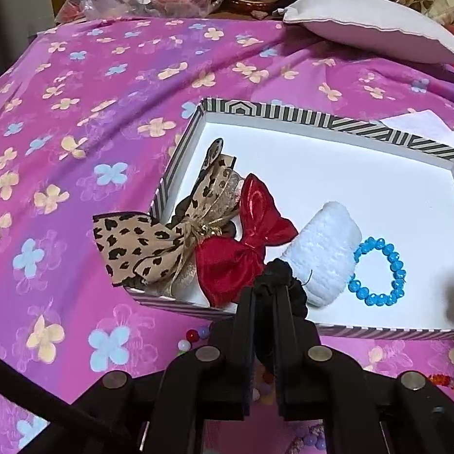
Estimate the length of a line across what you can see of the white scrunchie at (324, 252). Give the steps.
Real span ≈ 4.9 cm
Edge pixels: (299, 232), (351, 278)
Apparent span = sqrt((351 - 299)^2 + (278 - 232)^2) = 69 px
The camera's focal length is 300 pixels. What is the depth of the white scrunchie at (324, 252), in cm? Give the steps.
Depth = focal length * real span / apparent span = 300 * 4.9 / 69 = 21.3 cm
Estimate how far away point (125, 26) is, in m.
0.547
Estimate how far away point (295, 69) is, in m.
0.439
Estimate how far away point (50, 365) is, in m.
0.172
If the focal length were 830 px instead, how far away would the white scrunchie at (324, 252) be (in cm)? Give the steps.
Depth = focal length * real span / apparent span = 830 * 4.9 / 69 = 58.9 cm
